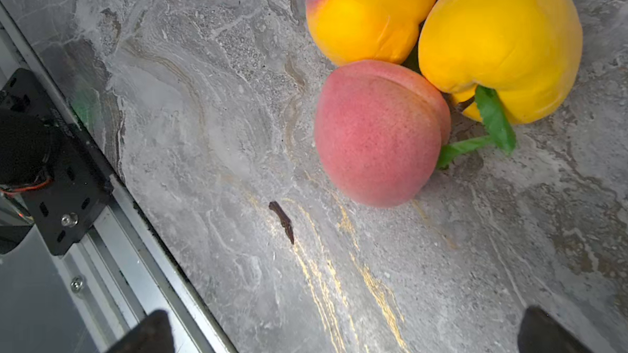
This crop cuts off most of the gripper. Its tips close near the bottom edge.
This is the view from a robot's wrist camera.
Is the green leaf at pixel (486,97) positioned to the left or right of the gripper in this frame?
Looks like right.

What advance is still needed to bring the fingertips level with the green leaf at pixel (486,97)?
It's 4.1 inches.

